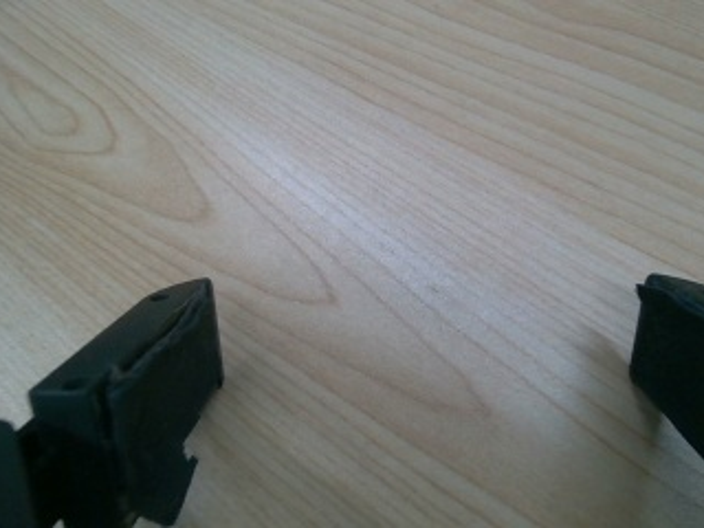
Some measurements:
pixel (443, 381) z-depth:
97 mm
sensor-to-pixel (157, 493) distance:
69 mm
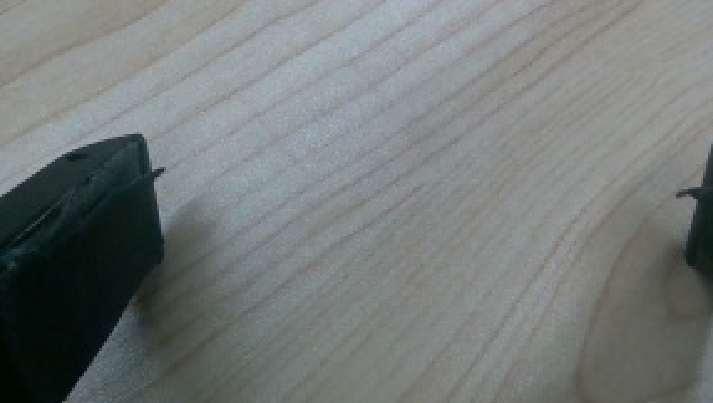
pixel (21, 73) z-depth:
109 mm
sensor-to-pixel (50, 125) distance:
105 mm
